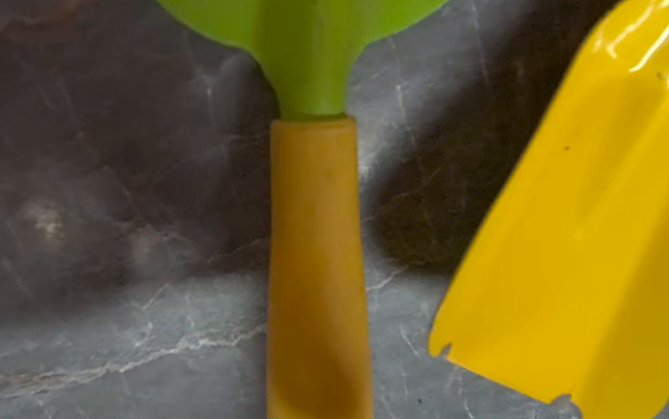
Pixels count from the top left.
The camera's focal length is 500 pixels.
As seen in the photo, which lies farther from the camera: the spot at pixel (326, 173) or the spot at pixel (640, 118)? the spot at pixel (640, 118)
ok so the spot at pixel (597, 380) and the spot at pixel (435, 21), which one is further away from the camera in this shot the spot at pixel (597, 380)
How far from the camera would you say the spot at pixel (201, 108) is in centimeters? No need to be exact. 10 cm
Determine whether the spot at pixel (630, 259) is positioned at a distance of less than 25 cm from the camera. yes
